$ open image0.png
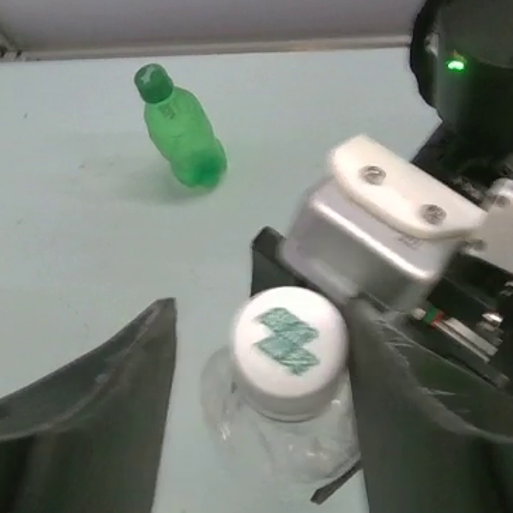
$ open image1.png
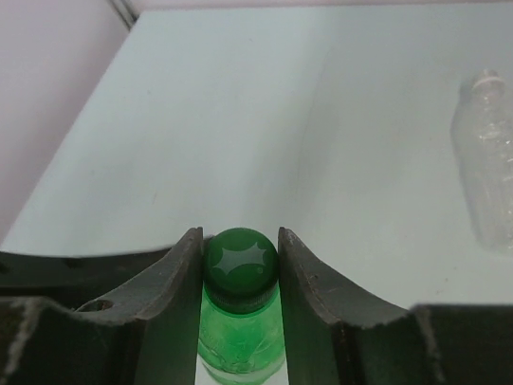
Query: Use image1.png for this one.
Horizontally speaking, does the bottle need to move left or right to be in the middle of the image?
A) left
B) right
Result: A
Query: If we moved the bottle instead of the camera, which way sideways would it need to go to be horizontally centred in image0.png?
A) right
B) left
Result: A
